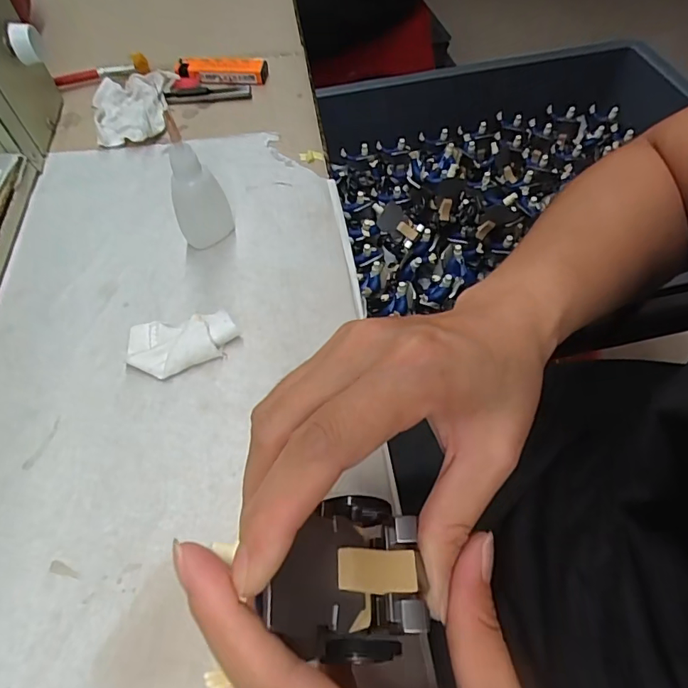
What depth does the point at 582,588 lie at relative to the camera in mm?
253

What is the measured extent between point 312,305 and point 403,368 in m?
0.160

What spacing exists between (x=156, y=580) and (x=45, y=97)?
391 mm

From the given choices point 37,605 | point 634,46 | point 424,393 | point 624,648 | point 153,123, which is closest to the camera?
point 424,393

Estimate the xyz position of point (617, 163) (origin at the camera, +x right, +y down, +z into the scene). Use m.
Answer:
(0.161, -0.106, 0.285)

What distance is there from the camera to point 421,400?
134 mm

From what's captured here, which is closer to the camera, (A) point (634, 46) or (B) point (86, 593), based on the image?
(B) point (86, 593)

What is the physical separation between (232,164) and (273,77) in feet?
0.417

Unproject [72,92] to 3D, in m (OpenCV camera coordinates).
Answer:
(-0.241, -0.223, 0.429)

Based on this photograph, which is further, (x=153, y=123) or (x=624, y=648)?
(x=153, y=123)

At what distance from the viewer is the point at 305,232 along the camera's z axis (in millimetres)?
324

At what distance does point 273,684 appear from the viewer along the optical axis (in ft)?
0.363

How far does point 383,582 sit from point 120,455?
162 millimetres

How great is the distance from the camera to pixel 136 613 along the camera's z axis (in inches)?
8.09

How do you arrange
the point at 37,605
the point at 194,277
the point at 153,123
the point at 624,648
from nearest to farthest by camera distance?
the point at 37,605, the point at 624,648, the point at 194,277, the point at 153,123

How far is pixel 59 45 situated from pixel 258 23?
0.249 meters

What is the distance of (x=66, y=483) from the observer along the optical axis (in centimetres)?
23.8

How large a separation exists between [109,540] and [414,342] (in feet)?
0.583

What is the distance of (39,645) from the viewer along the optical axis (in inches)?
7.90

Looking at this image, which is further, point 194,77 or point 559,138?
point 559,138

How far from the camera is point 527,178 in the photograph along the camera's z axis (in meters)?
0.620

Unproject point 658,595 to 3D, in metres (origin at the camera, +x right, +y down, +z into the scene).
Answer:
(0.140, 0.112, 0.215)

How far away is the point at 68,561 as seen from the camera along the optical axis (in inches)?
8.58
